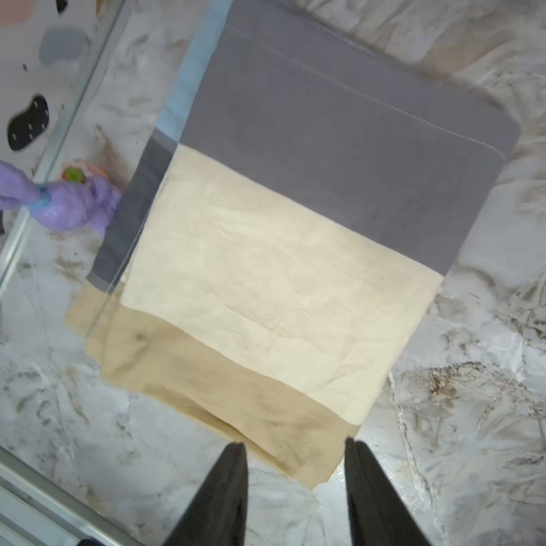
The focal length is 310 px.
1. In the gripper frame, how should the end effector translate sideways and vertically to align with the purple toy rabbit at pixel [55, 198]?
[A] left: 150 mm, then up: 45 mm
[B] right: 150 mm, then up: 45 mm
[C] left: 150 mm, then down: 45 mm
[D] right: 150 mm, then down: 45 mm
[A] left: 150 mm, then up: 45 mm
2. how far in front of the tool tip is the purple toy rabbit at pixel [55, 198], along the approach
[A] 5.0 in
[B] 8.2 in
[A] 5.0 in
